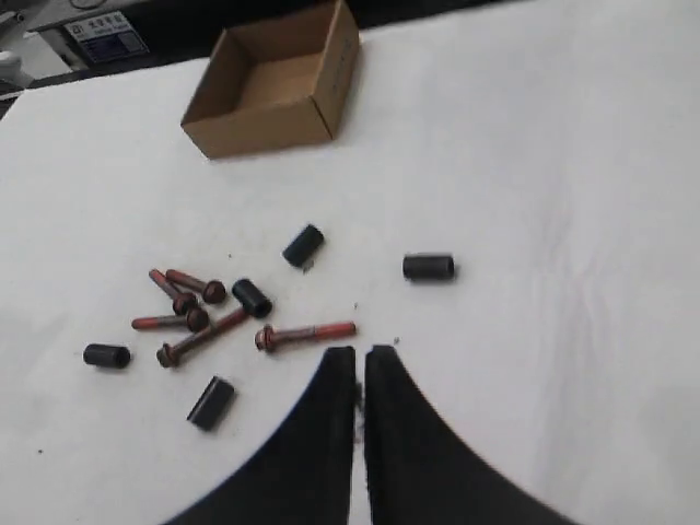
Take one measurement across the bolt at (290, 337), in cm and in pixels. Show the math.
Actual span ≈ 7.6 cm
Edges: (255, 339), (355, 334)
Span in the image = √((355 - 255)² + (339 - 334)²) = 100 px
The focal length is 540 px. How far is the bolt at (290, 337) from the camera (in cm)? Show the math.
Distance from the camera = focal length × actual span / span in the image = 540 × 7.6 / 100 = 41.0 cm
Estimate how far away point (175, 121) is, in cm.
66.1
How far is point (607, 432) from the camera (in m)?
0.294
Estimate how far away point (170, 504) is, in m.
0.361
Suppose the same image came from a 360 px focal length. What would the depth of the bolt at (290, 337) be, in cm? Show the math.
Distance from the camera = focal length × actual span / span in the image = 360 × 7.6 / 100 = 27.4 cm
